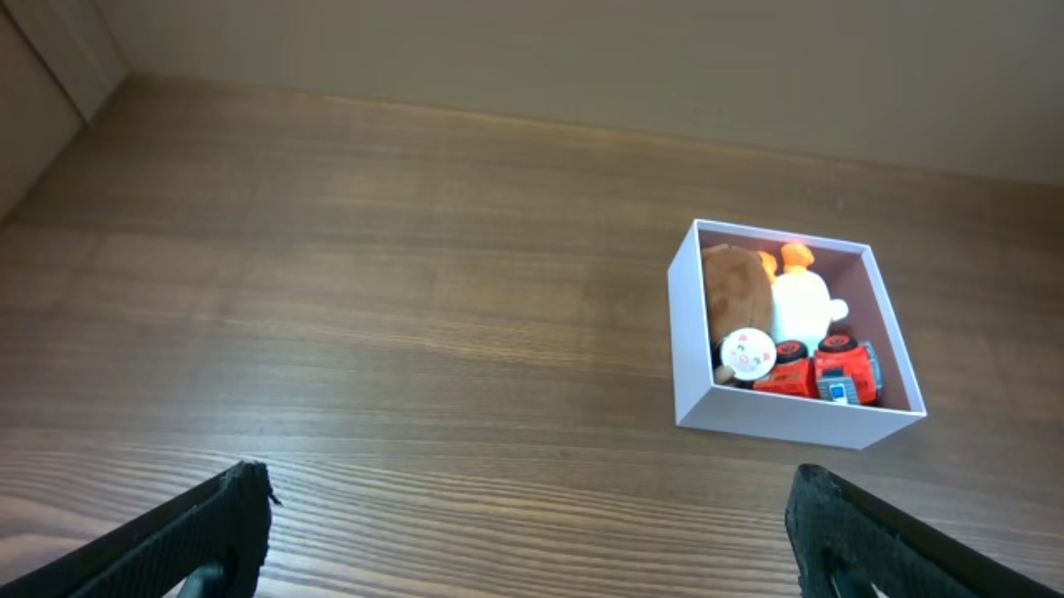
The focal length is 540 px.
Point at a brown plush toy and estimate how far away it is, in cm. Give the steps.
Pixel: (737, 281)
Endpoints: (733, 246), (742, 326)
Apparent size = √((742 - 733)² + (326 - 246)²) = 81 px
Physical size ≈ 8.1 cm
Distance from the camera = focal length · physical size / apparent size = 540 · 8.1 / 81 = 54.0 cm
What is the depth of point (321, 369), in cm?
51.7
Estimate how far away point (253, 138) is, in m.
0.680
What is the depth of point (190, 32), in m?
0.682
